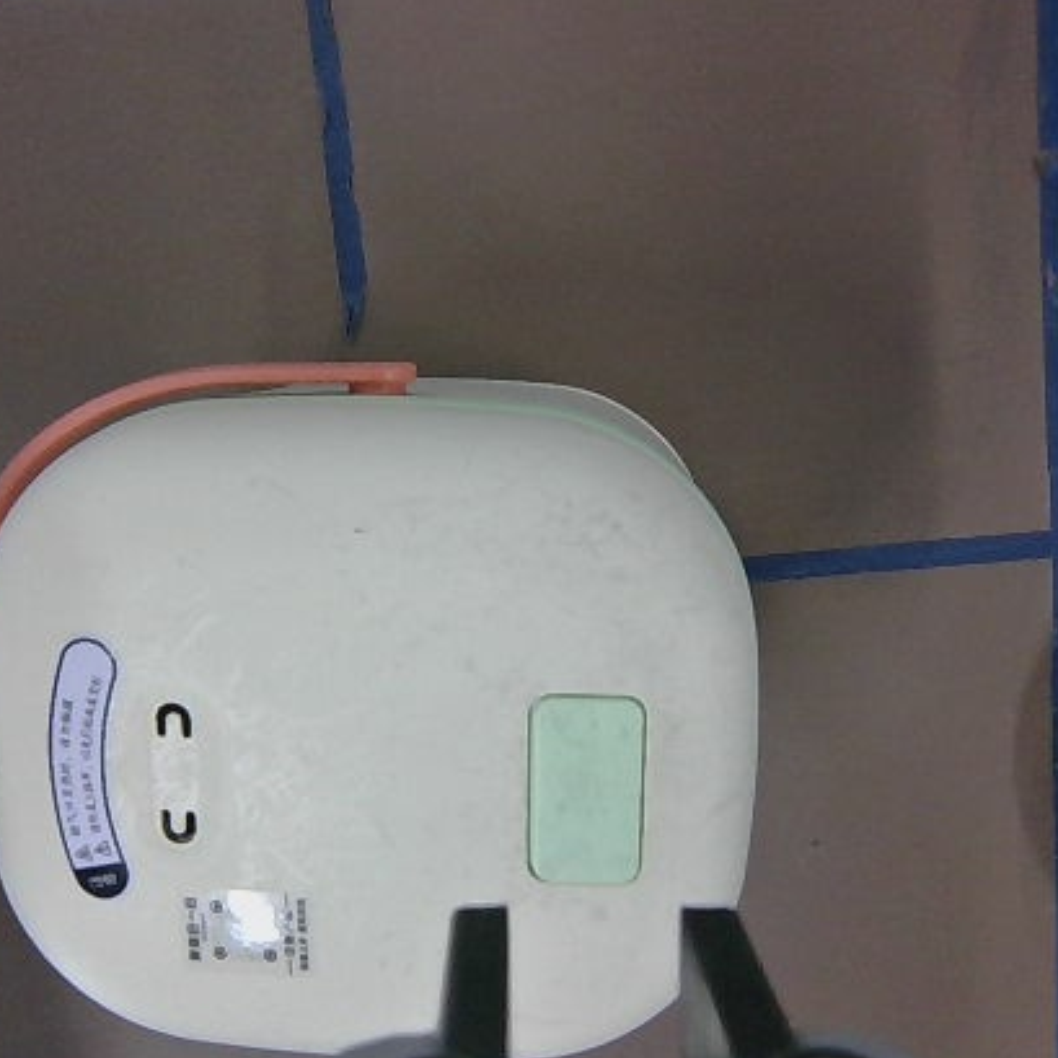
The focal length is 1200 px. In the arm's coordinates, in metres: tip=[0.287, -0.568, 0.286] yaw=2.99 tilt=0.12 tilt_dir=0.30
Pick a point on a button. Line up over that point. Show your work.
Button: at (588, 741)
Where the gripper would land: (614, 746)
Error right in the image ≈ -0.005 m
Error up in the image ≈ 0.001 m
Image right, in the arm's axes = (cos(yaw), sin(yaw)) = (cos(2.99), sin(2.99)) = (-0.989, 0.151)
Image up, in the arm's axes = (-sin(yaw), cos(yaw)) = (-0.151, -0.989)
Move = error right × image right + error up × image up = -0.005 × (-0.989, 0.151) + 0.001 × (-0.151, -0.989) = (0.005, -0.002) m
New position = tip + move = (0.287, -0.568) + (0.005, -0.002) = (0.292, -0.570) m
Length of the move = √(0.005² + (-0.002)²) = 0.005 m
Lined up before moving (within 0.02 m)? 0.005 < 0.02, so yes
